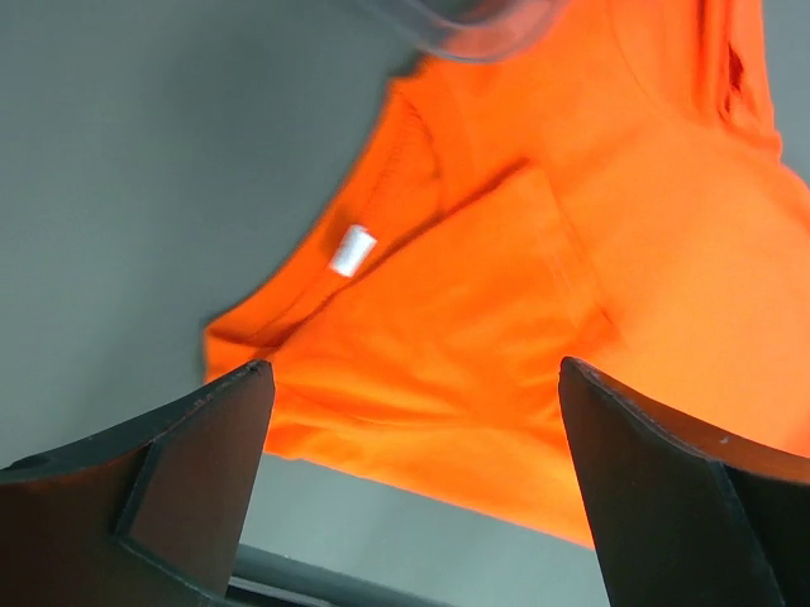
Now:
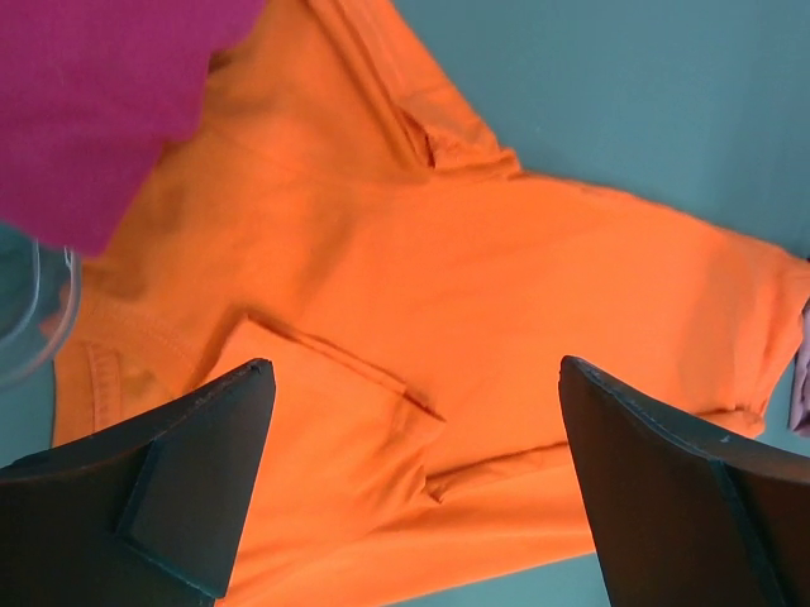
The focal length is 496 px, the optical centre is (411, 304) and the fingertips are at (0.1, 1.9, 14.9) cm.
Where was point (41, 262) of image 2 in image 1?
out of view
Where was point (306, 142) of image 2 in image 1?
[647, 45]
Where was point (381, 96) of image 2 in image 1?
[718, 36]
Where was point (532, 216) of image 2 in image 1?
[767, 205]
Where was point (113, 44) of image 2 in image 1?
out of view
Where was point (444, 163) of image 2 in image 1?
[735, 116]
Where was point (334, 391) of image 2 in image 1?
[557, 273]
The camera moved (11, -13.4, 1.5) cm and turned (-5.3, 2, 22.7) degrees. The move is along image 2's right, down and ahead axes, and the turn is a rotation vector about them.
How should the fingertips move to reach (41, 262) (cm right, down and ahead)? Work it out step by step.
In image 1: out of view, so can't triangulate
Estimated depth ≈ 16.4 cm
Right of the camera ≈ -12.4 cm
Down from the camera ≈ -1.4 cm
From the fingertips = (right, down, depth) − fingertips = (-12.4, -1.4, 16.4) − (0.1, 1.9, 14.9) = (-12.5, -3.3, 1.5) cm
Between the fingers? no
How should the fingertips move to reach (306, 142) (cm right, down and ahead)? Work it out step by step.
In image 1: (647, 45)
Lens distortion: small
Corrected for the turn = (647, 45) rotated by (5.3, -2, -22.7) degrees = (508, -85)
Disparity in y = -85 − 142 = -227 px
Pixels from centre = -85 − 304 = -389 px
Depth = (focal length × move down − pixels from centre × move ahead) / disparity = (496 × (-13.4) − (-389) × 1.5) / (-227) = (-6646.4 − (-583.5)) / (-227) = -6062.9 / (-227) = 26.7 cm
Right of the camera = (x − centre x) × depth / focal length = (306 − 411) × 26.7 / 496 = -5.7 cm
Down from the camera = (y − centre y) × depth / focal length = (142 − 304) × 26.7 / 496 = -8.7 cm
From the fingertips = (right, down, depth) − fingertips = (-5.7, -8.7, 26.7) − (0.1, 1.9, 14.9) = (-5.8, -10.6, 11.8) cm
Between the fingers? no
